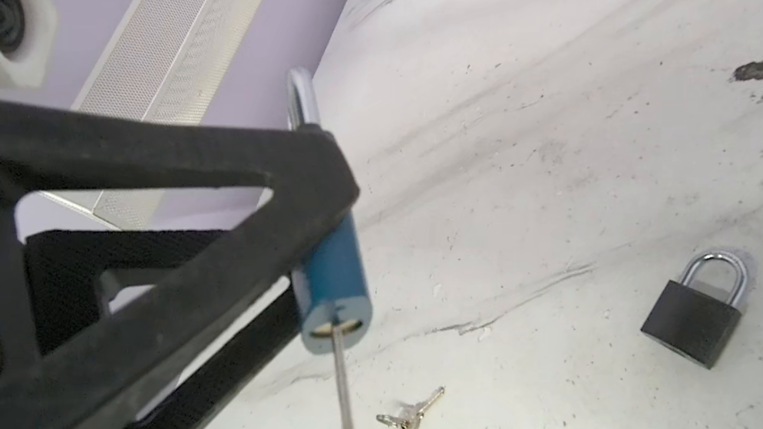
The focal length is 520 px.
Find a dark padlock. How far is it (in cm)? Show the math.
Location: (691, 320)
Edges: (675, 351), (731, 253)
Size in the image = √((731 - 675)² + (351 - 253)²) = 113 px
True size ≈ 5.3 cm
Depth = focal length × true size / size in the image = 520 × 5.3 / 113 = 24.4 cm
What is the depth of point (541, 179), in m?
0.353
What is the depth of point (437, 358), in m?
0.349
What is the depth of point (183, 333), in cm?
7.8
